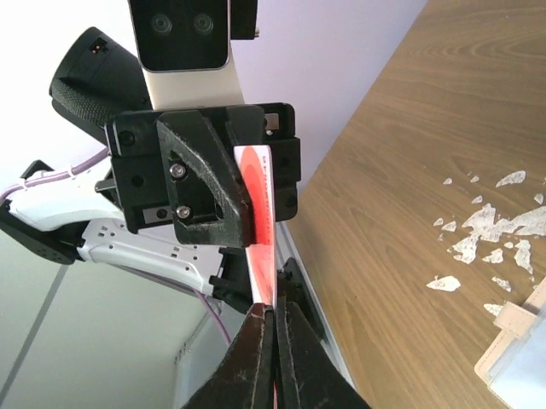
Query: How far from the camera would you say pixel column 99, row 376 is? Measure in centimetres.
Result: 95
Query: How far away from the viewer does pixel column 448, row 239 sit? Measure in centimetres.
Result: 35
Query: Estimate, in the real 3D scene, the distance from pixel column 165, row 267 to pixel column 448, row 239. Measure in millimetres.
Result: 360
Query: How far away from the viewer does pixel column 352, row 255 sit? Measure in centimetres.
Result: 48
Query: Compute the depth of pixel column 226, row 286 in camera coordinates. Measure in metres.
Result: 0.46
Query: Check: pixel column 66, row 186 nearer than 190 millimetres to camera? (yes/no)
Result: No.
